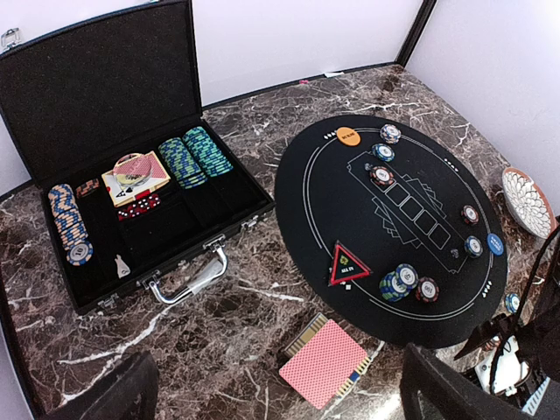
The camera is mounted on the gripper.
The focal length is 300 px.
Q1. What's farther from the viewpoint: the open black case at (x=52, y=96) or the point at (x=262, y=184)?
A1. the point at (x=262, y=184)

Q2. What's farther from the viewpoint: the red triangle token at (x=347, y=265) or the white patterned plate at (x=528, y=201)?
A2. the white patterned plate

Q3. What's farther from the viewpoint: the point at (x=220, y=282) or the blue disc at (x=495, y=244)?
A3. the blue disc at (x=495, y=244)

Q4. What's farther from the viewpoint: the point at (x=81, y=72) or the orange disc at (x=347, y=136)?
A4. the orange disc at (x=347, y=136)

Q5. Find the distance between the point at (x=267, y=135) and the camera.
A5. 529 millimeters

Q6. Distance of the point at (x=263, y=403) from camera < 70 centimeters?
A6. yes

